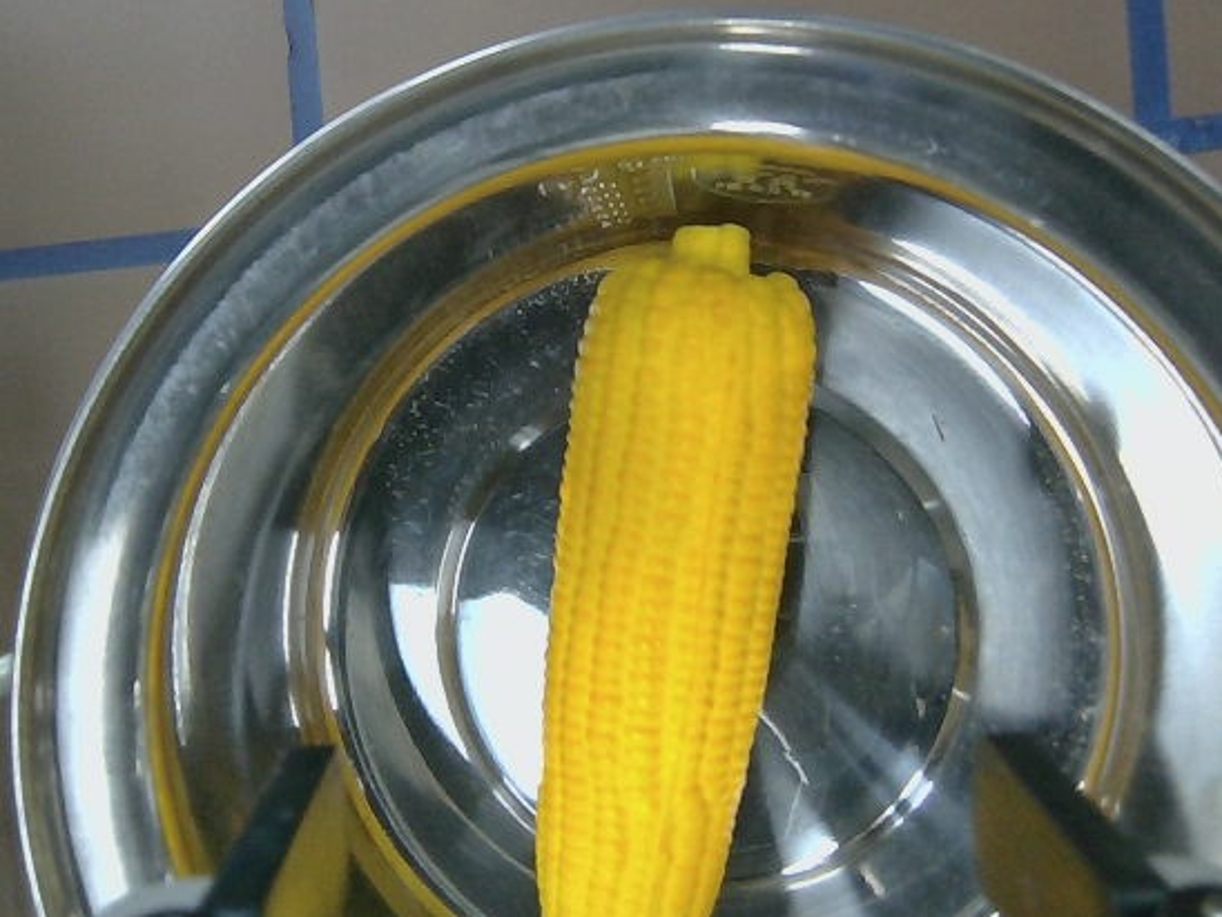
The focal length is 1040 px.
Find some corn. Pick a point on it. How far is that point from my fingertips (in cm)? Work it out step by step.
Where the fingertips would meet: pixel (652, 765), depth: about 16.0 cm
Corn: pixel (696, 344), depth: about 21.9 cm
Ahead = object depth - fingertip depth = 21.9 - 16.0 = 5.9 cm
Right of the fingertips: about 1.4 cm
Down from the fingertips: about -6.8 cm
Total distance = sqrt(ahead^2 + right^2 + down^2) = sqrt(5.9^2 + 1.4^2 + (-6.8)^2) = 9.1 cm
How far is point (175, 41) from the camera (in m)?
0.33
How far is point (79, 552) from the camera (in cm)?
19.2
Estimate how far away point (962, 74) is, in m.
0.18
